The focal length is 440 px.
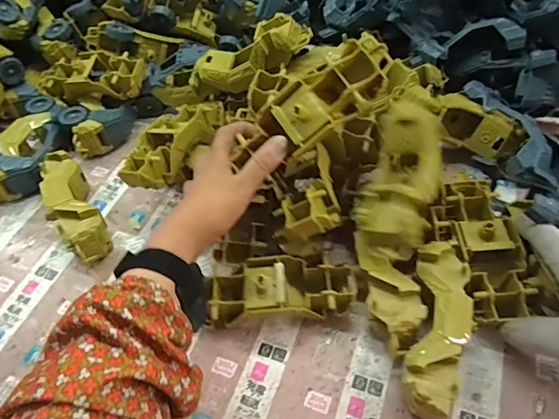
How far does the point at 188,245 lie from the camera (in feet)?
1.20

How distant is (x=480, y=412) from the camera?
1.274 ft

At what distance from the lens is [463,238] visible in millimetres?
444

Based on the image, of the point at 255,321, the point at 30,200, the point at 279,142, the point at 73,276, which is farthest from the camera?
the point at 30,200

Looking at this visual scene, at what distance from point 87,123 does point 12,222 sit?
0.16 metres

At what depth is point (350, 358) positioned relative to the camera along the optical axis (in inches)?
16.84

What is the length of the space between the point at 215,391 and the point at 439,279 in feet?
0.77

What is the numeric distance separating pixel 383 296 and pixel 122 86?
44.5 centimetres

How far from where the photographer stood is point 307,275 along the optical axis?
0.44m

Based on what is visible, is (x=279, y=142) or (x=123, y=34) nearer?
(x=279, y=142)

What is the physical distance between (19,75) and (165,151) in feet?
1.06

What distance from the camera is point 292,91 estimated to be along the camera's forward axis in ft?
1.37

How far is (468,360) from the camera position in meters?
0.42

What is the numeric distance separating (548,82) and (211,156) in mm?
400

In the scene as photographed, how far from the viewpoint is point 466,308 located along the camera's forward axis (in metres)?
0.39

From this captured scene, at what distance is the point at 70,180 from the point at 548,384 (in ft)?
1.82

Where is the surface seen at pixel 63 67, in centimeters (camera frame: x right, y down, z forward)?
(-31.8, -20.9, 65.1)

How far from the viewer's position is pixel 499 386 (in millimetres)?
400

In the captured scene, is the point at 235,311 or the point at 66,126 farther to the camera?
the point at 66,126

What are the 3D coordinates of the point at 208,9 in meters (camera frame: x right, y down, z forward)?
(-0.114, -0.322, 0.712)

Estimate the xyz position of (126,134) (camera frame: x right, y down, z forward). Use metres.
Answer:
(-0.226, -0.111, 0.654)

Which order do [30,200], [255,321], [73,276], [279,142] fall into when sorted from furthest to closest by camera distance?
1. [30,200]
2. [73,276]
3. [255,321]
4. [279,142]

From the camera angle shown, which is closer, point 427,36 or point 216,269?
point 216,269
